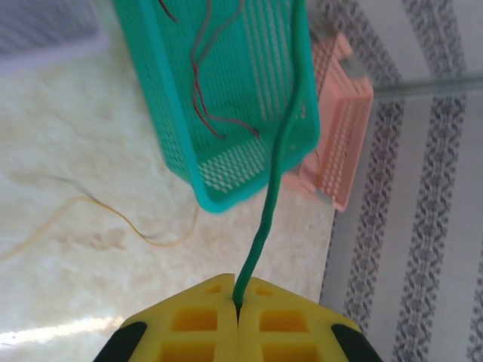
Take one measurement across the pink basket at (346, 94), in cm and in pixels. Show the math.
Actual size ~ 29.6 cm
Edges: (316, 194), (348, 44)
Size in the image = sqrt((348 - 316)**2 + (194 - 44)**2) = 153 px
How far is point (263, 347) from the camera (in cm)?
5.8
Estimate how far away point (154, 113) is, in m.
0.351
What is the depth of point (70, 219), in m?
0.319
